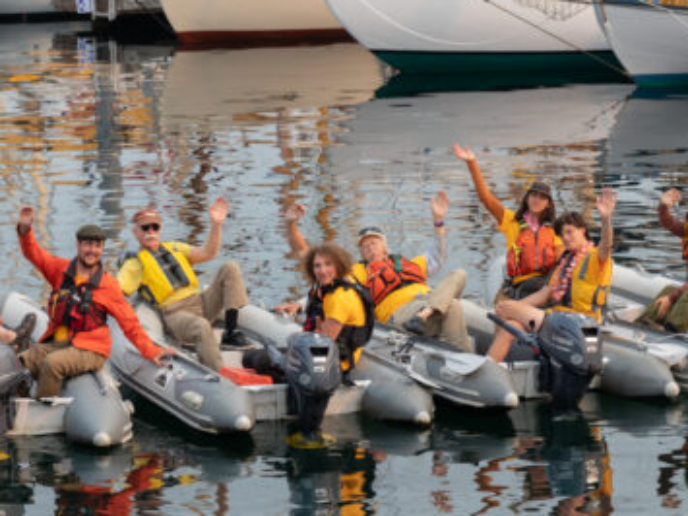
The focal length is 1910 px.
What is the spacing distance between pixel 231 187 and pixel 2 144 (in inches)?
236

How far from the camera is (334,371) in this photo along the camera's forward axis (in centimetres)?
1454

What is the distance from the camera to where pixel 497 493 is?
44.7ft

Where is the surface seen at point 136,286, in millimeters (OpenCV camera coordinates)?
(-1748, 237, 16052)

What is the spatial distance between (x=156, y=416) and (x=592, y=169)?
13.9 m

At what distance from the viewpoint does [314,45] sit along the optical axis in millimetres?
49725

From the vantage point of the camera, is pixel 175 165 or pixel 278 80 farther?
pixel 278 80

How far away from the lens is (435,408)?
15723 mm

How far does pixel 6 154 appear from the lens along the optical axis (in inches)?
1173

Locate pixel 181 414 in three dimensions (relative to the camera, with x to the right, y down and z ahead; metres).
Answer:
(-1.28, 1.23, 14.98)

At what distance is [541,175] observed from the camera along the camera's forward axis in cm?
2776

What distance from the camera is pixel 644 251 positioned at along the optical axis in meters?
21.6

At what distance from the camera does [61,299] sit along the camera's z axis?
14.9m

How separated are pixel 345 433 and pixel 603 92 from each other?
81.6 ft

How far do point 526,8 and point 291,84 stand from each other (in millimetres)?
5338

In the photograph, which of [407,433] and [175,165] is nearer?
[407,433]

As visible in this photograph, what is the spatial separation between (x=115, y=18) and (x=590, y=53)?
1443 cm

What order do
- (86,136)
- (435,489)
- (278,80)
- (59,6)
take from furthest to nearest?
1. (59,6)
2. (278,80)
3. (86,136)
4. (435,489)

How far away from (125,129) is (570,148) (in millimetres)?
7720

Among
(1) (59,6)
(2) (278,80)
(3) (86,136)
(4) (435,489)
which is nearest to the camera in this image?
(4) (435,489)

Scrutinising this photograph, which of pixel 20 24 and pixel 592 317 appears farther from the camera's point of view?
pixel 20 24

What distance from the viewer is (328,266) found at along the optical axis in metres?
15.0

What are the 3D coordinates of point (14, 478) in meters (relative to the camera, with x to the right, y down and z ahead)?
(-2.42, 1.61, 13.96)
